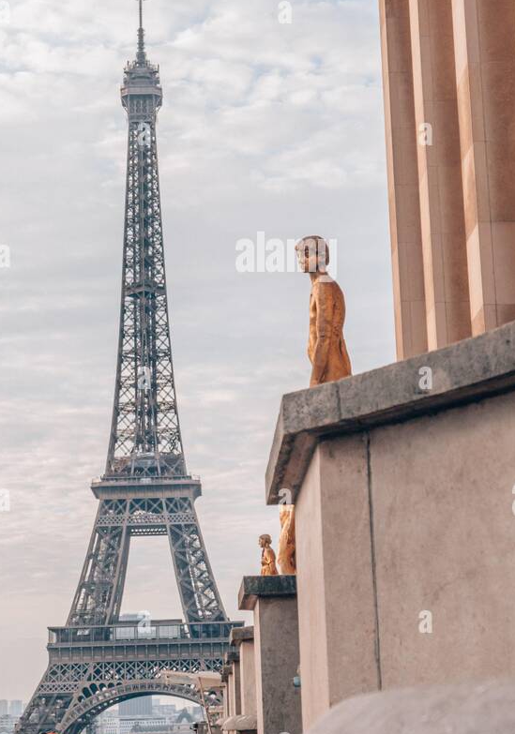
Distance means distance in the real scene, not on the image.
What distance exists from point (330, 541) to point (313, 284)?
4684 millimetres

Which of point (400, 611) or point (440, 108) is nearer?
point (400, 611)

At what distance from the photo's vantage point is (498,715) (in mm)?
3591

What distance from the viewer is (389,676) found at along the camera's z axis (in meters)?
7.62

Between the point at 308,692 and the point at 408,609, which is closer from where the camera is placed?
the point at 408,609

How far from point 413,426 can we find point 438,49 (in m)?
12.5

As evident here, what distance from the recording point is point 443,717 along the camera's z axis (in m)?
3.78

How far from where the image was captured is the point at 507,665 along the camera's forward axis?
6868 mm

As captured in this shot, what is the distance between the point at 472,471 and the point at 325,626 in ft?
4.51

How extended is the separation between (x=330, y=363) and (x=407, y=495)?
4.54 meters

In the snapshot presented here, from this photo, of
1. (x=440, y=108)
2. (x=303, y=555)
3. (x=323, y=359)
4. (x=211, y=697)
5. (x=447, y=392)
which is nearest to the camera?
(x=447, y=392)

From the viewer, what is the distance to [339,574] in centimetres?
777

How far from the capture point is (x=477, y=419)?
23.4ft

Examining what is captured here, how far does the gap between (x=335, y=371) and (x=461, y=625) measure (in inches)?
198

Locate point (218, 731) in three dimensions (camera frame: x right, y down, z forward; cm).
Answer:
(-159, 1483, 5621)

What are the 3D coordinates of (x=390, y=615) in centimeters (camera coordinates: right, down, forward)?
(74, 138, 761)

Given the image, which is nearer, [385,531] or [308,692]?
[385,531]

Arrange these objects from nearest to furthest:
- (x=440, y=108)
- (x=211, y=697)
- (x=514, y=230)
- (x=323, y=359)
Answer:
(x=323, y=359), (x=514, y=230), (x=440, y=108), (x=211, y=697)

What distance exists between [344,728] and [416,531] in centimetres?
334

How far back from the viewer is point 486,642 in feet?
23.0

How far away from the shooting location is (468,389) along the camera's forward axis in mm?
7066

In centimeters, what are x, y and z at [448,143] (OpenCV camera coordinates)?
(269, -314, 1894)

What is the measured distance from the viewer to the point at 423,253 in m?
20.6
